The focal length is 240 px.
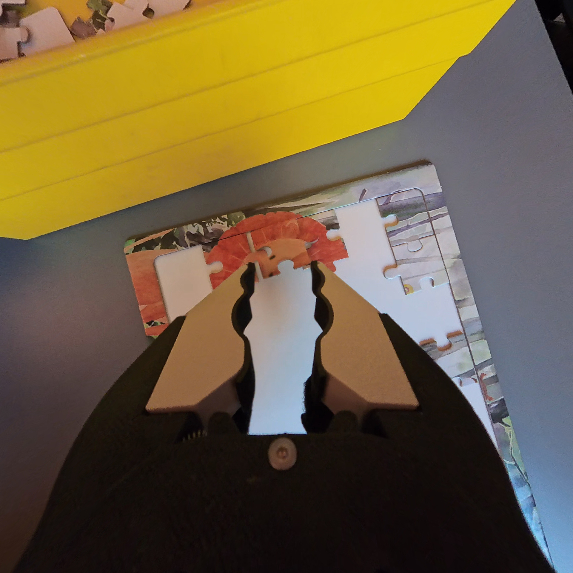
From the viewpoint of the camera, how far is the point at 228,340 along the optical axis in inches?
3.24

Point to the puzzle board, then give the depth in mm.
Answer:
(446, 310), 163 mm

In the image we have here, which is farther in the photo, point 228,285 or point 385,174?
point 385,174

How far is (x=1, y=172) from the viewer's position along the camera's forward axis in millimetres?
86

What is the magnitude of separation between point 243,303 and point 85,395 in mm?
136

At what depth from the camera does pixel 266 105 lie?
98mm

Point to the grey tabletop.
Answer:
(77,294)

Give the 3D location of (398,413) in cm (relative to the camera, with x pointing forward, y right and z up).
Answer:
(6.2, 2.9, -3.2)

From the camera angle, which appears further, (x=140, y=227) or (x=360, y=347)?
(x=140, y=227)

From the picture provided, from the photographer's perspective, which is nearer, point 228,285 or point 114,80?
point 114,80

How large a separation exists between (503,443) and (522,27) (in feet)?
0.95

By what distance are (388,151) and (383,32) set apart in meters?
0.09

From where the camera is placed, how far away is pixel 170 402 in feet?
0.21

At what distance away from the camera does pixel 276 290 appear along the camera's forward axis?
160 millimetres

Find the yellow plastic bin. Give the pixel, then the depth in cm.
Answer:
[186, 124], 9.4 cm

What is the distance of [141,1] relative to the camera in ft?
0.52

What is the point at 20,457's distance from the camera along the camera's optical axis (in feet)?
0.50

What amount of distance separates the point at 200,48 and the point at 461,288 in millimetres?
185

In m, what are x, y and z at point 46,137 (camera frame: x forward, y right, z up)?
(0.078, -0.078, 0.048)

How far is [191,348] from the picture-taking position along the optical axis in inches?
3.13
